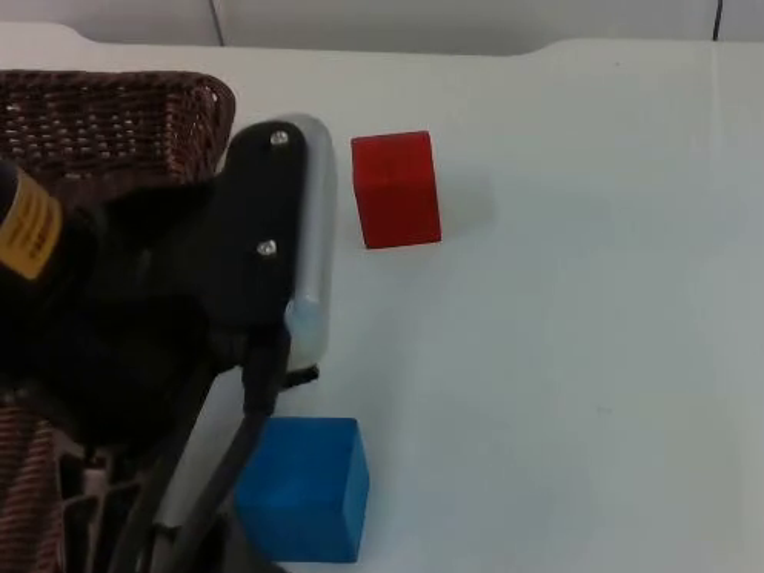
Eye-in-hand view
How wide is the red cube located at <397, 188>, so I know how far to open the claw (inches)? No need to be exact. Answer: The red cube located at <397, 188> has a width of 2 inches.
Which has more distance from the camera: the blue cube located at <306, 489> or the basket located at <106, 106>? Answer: Of the two, the basket located at <106, 106> and the blue cube located at <306, 489>, the farther is the basket.
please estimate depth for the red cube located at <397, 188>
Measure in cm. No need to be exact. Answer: From where the picture was taken, the red cube located at <397, 188> is about 55 centimeters away.
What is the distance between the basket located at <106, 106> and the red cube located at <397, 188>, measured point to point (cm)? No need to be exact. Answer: The distance of the basket located at <106, 106> from the red cube located at <397, 188> is about 20 centimeters.
